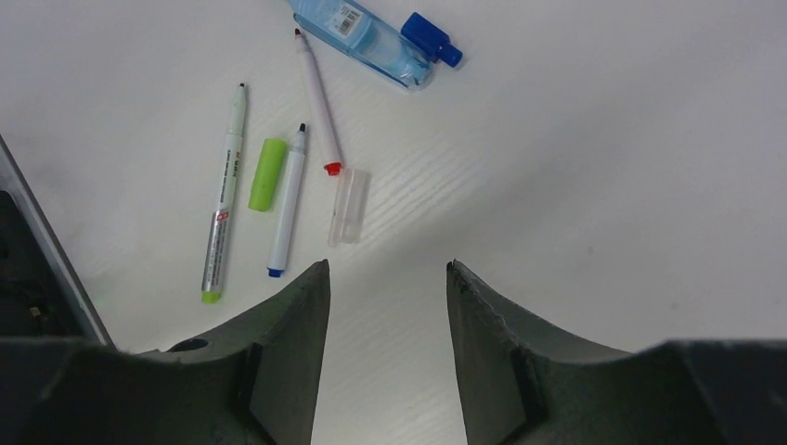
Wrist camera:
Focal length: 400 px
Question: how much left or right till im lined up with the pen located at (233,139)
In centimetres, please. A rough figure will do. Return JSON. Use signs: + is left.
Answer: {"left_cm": 9}

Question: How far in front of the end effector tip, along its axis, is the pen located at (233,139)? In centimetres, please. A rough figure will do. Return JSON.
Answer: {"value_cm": 10}

